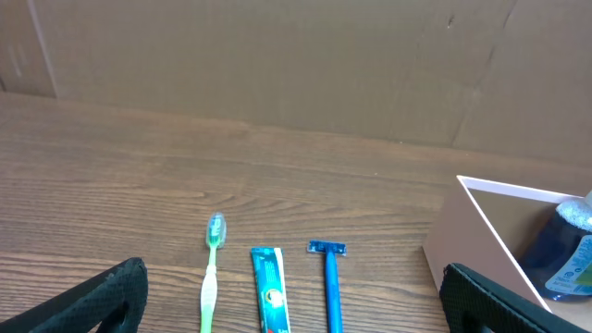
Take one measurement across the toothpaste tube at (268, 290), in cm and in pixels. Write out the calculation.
Physical size ≈ 2.4 cm
Edges: (257, 291), (285, 289)
Apparent size = √((285 - 257)² + (291 - 289)²) = 28 px
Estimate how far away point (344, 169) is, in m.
0.498
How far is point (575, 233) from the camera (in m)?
0.264
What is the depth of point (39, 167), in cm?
38.8
